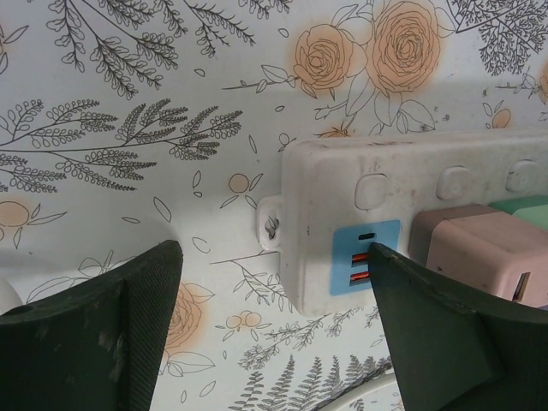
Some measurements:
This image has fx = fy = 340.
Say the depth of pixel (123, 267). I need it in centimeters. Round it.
11 centimeters.
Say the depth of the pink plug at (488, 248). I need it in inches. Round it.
5 inches.
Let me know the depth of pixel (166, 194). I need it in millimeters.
144 millimeters.
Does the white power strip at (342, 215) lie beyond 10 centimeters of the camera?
Yes.
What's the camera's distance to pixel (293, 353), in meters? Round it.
0.20 meters.
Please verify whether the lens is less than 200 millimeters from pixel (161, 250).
Yes.
